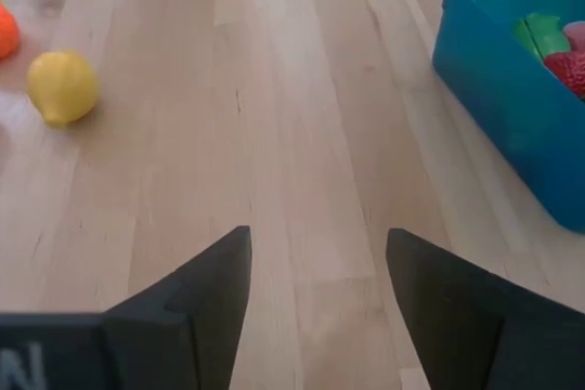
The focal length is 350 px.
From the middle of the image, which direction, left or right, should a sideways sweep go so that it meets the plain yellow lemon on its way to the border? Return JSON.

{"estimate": "left"}

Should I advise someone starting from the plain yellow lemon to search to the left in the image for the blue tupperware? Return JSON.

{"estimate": "no"}

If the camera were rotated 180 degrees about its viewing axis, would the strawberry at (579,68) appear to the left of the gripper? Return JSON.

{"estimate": "yes"}

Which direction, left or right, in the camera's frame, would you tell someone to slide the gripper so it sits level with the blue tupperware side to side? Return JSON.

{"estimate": "right"}

